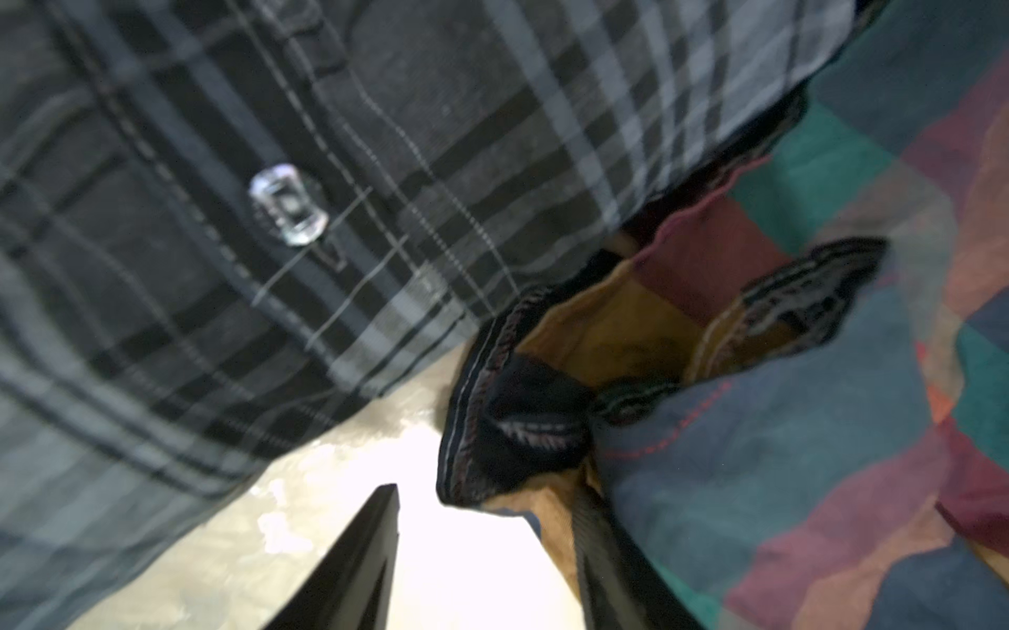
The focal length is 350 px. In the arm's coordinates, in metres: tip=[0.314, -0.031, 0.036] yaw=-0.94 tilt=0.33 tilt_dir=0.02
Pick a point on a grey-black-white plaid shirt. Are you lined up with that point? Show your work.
Grey-black-white plaid shirt: at (481, 129)
Where the gripper would land: (477, 492)
Error right in the picture ≈ -0.004 m
Error up in the picture ≈ 0.083 m
Picture right, in the arm's axes = (cos(yaw), sin(yaw)) = (cos(-0.94), sin(-0.94)) = (0.590, -0.808)
Picture up, in the arm's axes = (-sin(yaw), cos(yaw)) = (0.808, 0.590)
Move = error right · picture right + error up · picture up = -0.004 · (0.590, -0.808) + 0.083 · (0.808, 0.590) = (0.065, 0.052) m
Target = tip + move = (0.314, -0.031) + (0.065, 0.052) = (0.379, 0.021) m
Length of the move = √(0.065² + 0.052²) = 0.083 m
Lined up (within 0.02 m)? 0.083 ≥ 0.02, so no
